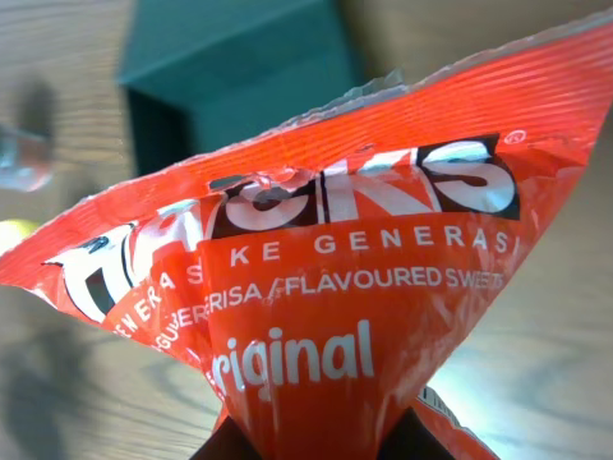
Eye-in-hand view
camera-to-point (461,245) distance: 7.5 cm.
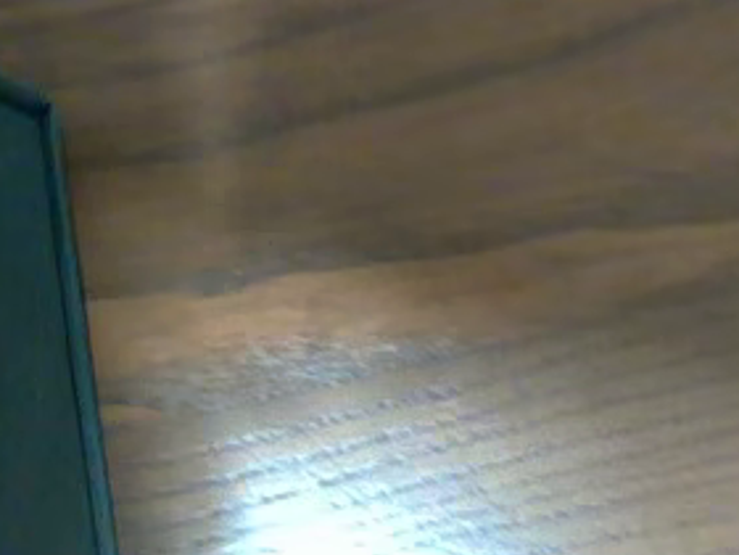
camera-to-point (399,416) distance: 15.9 cm.
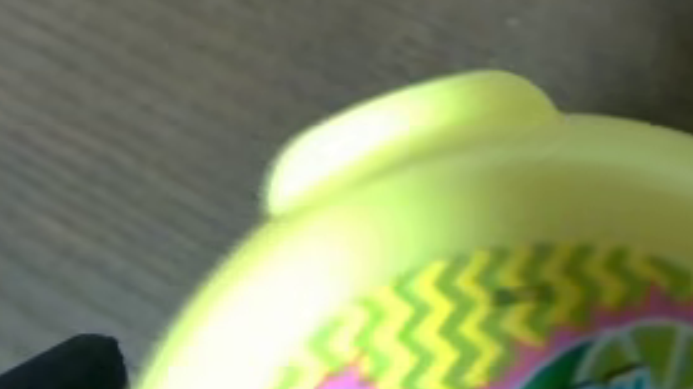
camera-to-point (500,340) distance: 6.3 cm.
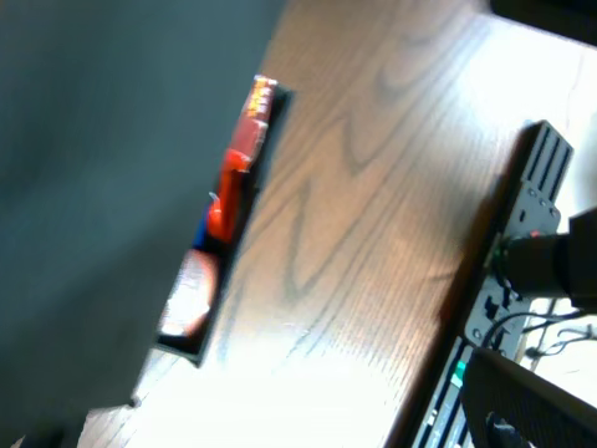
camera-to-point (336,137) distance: 40.0 cm.
